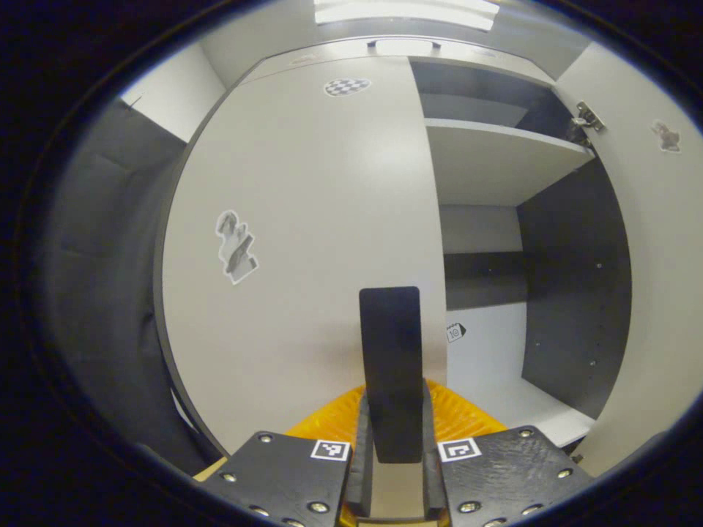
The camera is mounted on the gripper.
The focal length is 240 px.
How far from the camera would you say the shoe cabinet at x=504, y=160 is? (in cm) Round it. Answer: 24
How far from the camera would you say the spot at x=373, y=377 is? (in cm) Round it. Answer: 10
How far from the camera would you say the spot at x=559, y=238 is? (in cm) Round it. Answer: 28
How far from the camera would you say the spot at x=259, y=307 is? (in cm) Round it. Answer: 17
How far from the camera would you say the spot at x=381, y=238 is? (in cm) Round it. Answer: 16
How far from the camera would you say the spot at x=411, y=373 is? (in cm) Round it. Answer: 10
